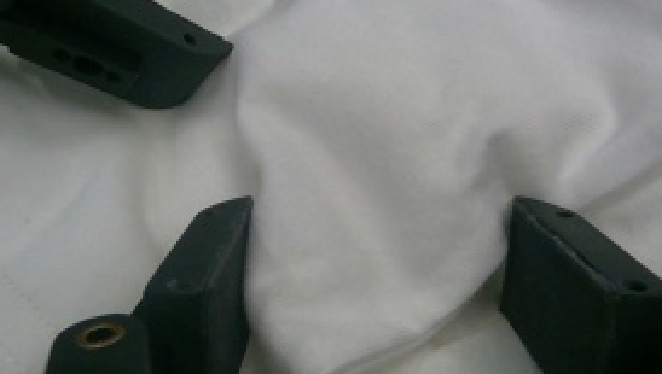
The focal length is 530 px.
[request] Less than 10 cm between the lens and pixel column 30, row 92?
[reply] no
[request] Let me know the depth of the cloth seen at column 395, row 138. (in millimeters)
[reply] 100 mm
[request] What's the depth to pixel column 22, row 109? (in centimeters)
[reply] 13.8 cm
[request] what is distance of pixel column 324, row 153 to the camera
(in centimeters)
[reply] 10.4 cm
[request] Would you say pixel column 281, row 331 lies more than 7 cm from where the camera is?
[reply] yes
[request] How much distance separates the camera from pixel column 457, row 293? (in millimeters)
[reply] 92 mm
